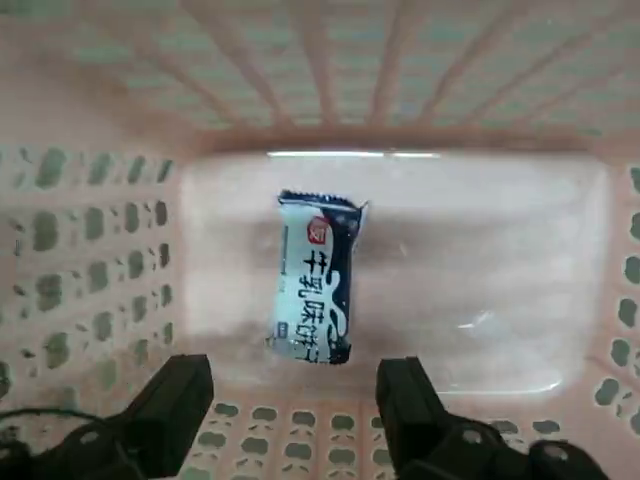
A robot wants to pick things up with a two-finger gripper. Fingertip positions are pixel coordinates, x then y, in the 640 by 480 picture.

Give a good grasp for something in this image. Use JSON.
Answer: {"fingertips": [[261, 269], [371, 279]]}

